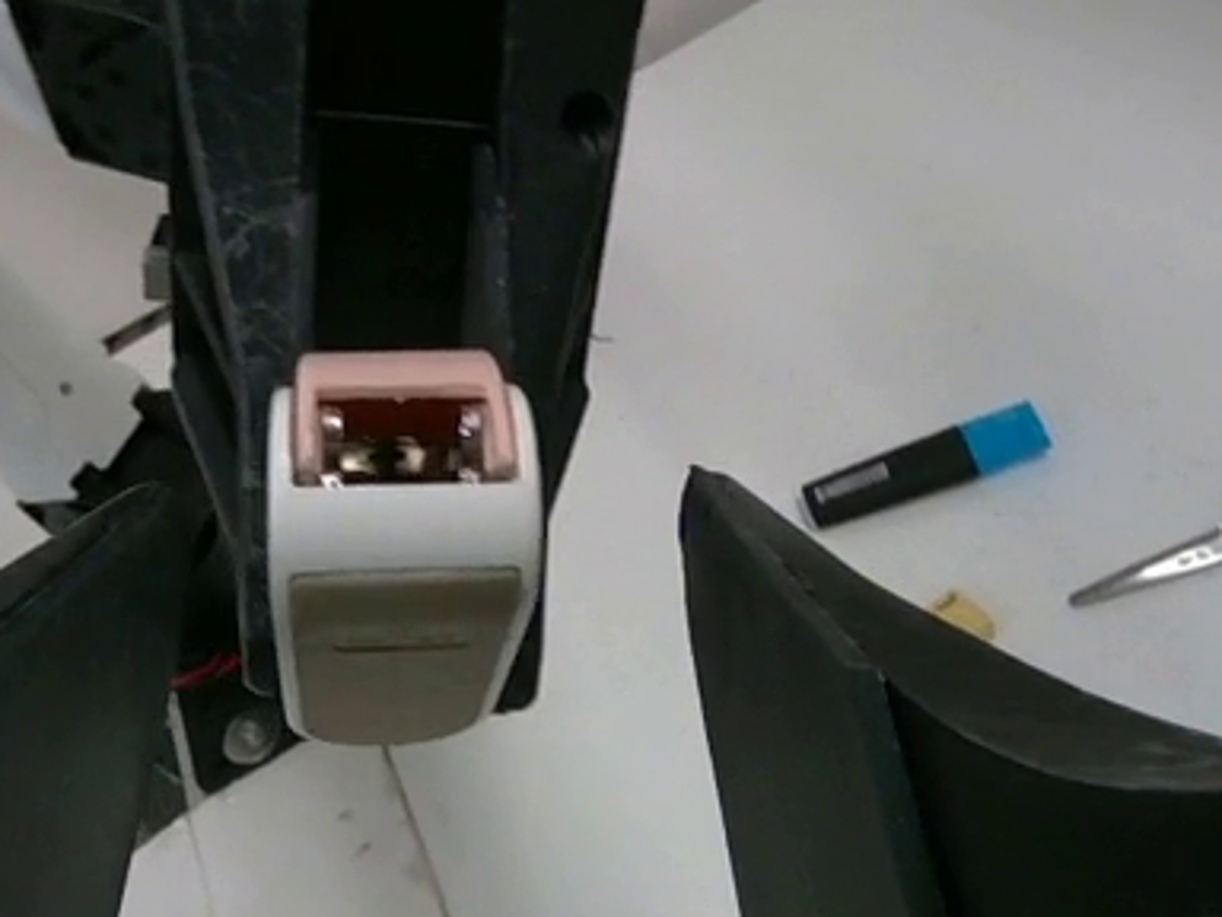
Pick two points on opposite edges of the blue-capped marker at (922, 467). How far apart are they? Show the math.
Actual span ≈ 10.3 cm
Edge pixels: (811, 508), (1041, 425)
Span in the image = sqrt((1041 - 811)^2 + (508 - 425)^2) = 245 px
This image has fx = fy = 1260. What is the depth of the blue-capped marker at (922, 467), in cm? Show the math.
Distance from the camera = focal length * actual span / span in the image = 1260 * 10.3 / 245 = 53.0 cm
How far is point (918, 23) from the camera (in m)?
0.801
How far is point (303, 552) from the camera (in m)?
0.127
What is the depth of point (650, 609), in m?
0.564
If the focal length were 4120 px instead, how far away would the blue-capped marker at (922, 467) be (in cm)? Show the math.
Distance from the camera = focal length * actual span / span in the image = 4120 * 10.3 / 245 = 173.2 cm
